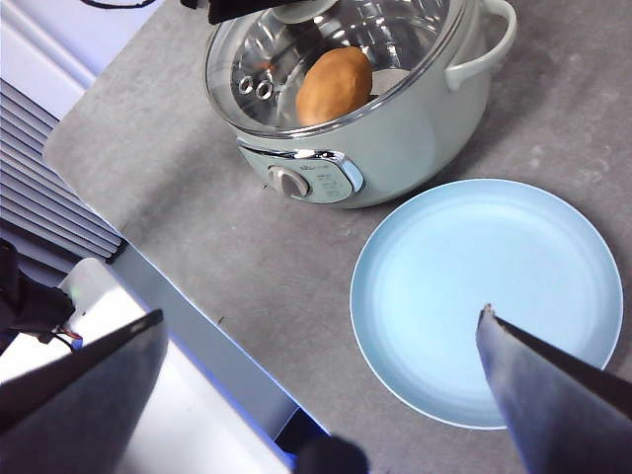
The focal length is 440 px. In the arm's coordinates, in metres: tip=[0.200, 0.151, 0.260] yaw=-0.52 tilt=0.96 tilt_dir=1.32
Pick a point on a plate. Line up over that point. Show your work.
Plate: pixel (435, 268)
Where the gripper would land: (438, 433)
Gap right in the image ≈ 0.016 m
Gap up in the image ≈ 0.130 m
Image right, in the arm's axes = (cos(yaw), sin(yaw)) = (cos(-0.52), sin(-0.52)) = (0.868, -0.497)
Image up, in the arm's axes = (-sin(yaw), cos(yaw)) = (0.497, 0.868)
Move = gap right * image right + gap up * image up = 0.016 * (0.868, -0.497) + 0.130 * (0.497, 0.868) = (0.078, 0.105) m
Target = tip + move = (0.200, 0.151) + (0.078, 0.105) = (0.278, 0.256) m
Distance to move = sqrt(0.078^2 + 0.105^2) = 0.131 m
Lined up to begin with (within 0.02 m)? 0.131 >= 0.02, so no
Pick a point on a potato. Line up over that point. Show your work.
Potato: pixel (334, 84)
Where the gripper would land: (438, 433)
Gap right in the image ≈ -0.043 m
Gap up in the image ≈ 0.270 m
Image right, in the arm's axes = (cos(yaw), sin(yaw)) = (cos(-0.52), sin(-0.52)) = (0.868, -0.497)
Image up, in the arm's axes = (-sin(yaw), cos(yaw)) = (0.497, 0.868)
Move = gap right * image right + gap up * image up = -0.043 * (0.868, -0.497) + 0.270 * (0.497, 0.868) = (0.097, 0.256) m
Target = tip + move = (0.200, 0.151) + (0.097, 0.256) = (0.297, 0.407) m
Distance to move = sqrt(0.097^2 + 0.256^2) = 0.274 m
Lined up to begin with (within 0.02 m)? 0.274 >= 0.02, so no
